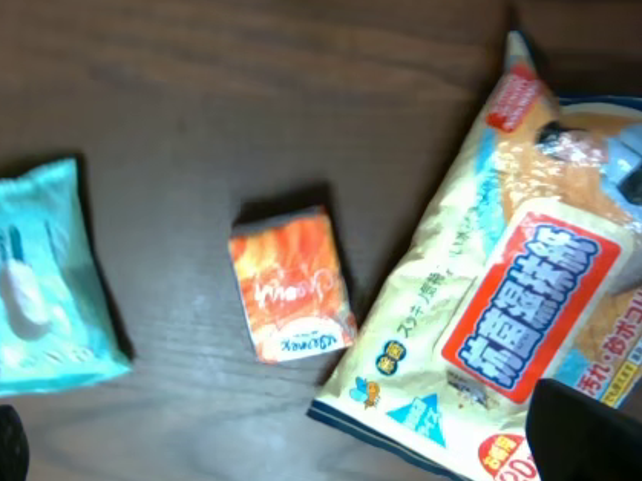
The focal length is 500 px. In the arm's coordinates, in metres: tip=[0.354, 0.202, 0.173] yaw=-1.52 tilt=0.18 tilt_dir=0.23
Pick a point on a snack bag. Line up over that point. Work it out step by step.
Snack bag: pixel (587, 225)
Going straight down, the gripper lands at: (272, 247)
Offset right in the image ≈ 0.139 m
Offset up in the image ≈ 0.016 m
Image right, in the arm's axes = (cos(yaw), sin(yaw)) = (cos(-1.52), sin(-1.52)) = (0.051, -0.999)
Image up, in the arm's axes = (-sin(yaw), cos(yaw)) = (0.999, 0.051)
Move = offset right × image right + offset up × image up = 0.139 × (0.051, -0.999) + 0.016 × (0.999, 0.051) = (0.023, -0.138) m
Target = tip + move = (0.354, 0.202) + (0.023, -0.138) = (0.377, 0.064) m
Length of the move = √(0.023² + (-0.138)²) = 0.140 m
Lined up already (within 0.02 m)? 0.140 ≥ 0.02, so no
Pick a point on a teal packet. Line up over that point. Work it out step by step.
Teal packet: pixel (11, 227)
Going straight down, the gripper lands at: (272, 247)
Offset right in the image ≈ -0.134 m
Offset up in the image ≈ 0.008 m
Image right, in the arm's axes = (cos(yaw), sin(yaw)) = (cos(-1.52), sin(-1.52)) = (0.051, -0.999)
Image up, in the arm's axes = (-sin(yaw), cos(yaw)) = (0.999, 0.051)
Move = offset right × image right + offset up × image up = -0.134 × (0.051, -0.999) + 0.008 × (0.999, 0.051) = (0.001, 0.134) m
Target = tip + move = (0.354, 0.202) + (0.001, 0.134) = (0.355, 0.336) m
Length of the move = √(0.001² + 0.134²) = 0.134 m
Lined up already (within 0.02 m)? 0.134 ≥ 0.02, so no
